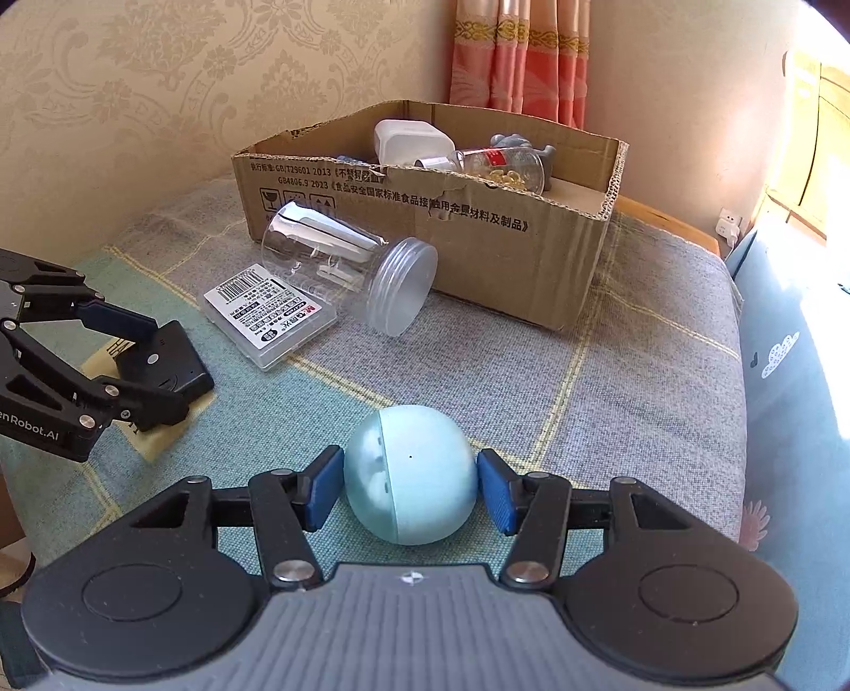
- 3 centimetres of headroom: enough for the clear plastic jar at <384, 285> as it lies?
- no
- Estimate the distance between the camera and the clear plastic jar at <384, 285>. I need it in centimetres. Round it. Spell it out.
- eighteen centimetres
